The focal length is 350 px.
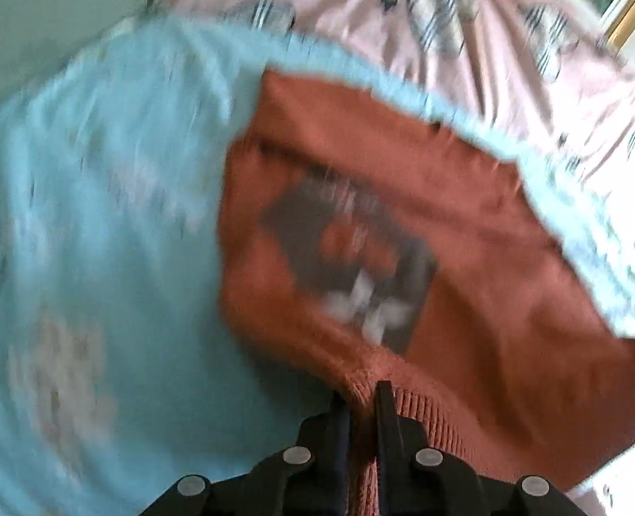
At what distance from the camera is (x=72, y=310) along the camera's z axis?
0.14 metres

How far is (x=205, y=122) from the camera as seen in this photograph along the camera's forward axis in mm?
309

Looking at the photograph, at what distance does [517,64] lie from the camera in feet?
1.95

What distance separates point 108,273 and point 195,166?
0.12 meters

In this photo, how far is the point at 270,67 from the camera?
0.43 m

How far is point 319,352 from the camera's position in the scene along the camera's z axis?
0.12 m

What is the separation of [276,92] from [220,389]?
0.34 m

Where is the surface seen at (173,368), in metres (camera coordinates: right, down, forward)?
(-0.069, 0.049, 0.146)

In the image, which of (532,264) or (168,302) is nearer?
(168,302)

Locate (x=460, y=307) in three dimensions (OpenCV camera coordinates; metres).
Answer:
(0.099, 0.034, 0.225)

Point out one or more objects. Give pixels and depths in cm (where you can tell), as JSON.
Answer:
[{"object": "light blue blanket", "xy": [61, 238]}, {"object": "small rust-orange knitted sweater", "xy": [460, 238], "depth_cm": 30.3}]

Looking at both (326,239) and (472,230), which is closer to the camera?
(326,239)

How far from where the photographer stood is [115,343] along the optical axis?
0.14 metres

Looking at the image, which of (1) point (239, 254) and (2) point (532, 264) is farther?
(2) point (532, 264)

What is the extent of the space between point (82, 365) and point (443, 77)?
0.74m

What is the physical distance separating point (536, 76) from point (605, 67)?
0.943 feet

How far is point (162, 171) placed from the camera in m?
0.24

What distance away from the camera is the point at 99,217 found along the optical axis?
18.9 cm
